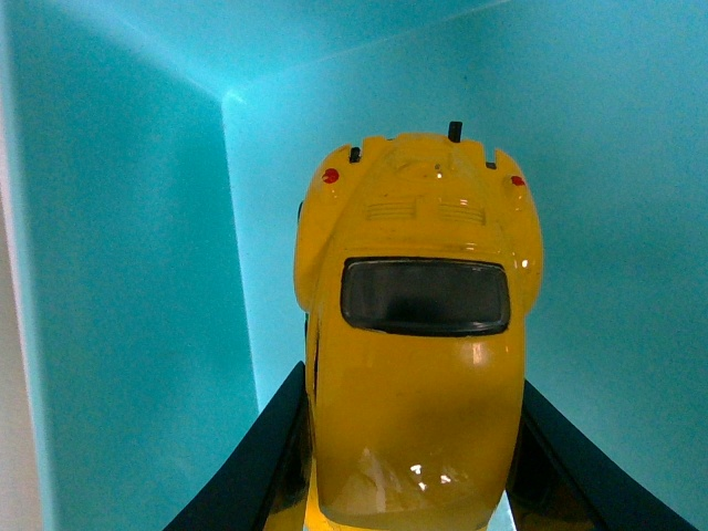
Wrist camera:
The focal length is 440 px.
distance pixel column 475, row 92 and the toy at column 414, row 332
Report lengths in inches. Just the number.
5.7
Kindly provide the distance between pixel column 297, row 69 and pixel column 621, row 274. Report lengths in inches. Just the number.
6.3
Please give distance of pixel column 460, row 232 from pixel column 464, row 431. Report lengths in inches. Just the number.
1.2
closest to cam between pixel column 460, row 232 and pixel column 621, row 274?
pixel column 460, row 232
Pixel column 638, row 156 or pixel column 282, row 409: which one is farther away from the camera?
pixel column 638, row 156
